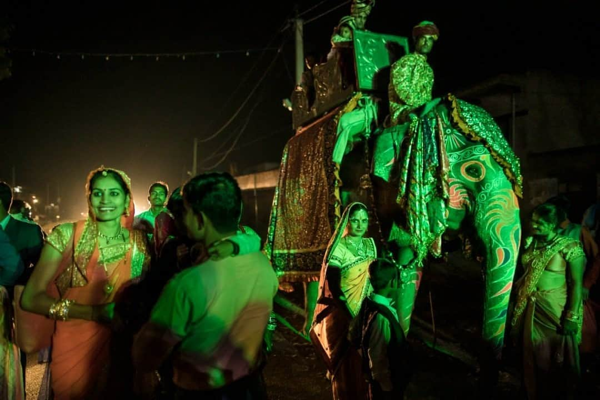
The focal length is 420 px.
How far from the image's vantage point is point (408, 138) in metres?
3.47

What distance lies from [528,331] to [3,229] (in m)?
4.01

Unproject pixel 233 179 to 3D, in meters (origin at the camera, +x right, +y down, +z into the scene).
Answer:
(-0.27, -0.08, 1.76)

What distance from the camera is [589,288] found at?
4258 millimetres

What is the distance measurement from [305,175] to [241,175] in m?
22.9

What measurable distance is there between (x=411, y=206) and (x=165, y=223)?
77.6 inches

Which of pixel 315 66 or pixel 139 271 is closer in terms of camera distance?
pixel 139 271

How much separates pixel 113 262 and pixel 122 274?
0.28 feet

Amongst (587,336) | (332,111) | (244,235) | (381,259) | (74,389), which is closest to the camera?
(244,235)

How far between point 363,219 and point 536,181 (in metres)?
7.67

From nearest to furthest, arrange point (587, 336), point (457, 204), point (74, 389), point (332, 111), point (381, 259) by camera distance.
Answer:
point (74, 389), point (381, 259), point (457, 204), point (587, 336), point (332, 111)

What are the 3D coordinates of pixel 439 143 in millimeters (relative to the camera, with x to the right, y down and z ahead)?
(1079, -437, 3289)

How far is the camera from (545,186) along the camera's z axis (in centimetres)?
918

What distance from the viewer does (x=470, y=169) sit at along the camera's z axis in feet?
10.7

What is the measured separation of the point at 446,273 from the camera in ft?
31.0

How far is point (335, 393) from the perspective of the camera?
316 cm

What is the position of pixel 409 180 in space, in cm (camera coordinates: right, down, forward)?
(87, -16, 338)

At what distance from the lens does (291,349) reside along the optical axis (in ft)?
16.8

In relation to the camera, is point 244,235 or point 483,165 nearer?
point 244,235

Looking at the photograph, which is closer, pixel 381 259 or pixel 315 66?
pixel 381 259

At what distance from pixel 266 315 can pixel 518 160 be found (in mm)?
2480

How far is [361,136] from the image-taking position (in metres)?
4.36

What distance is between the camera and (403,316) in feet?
11.3
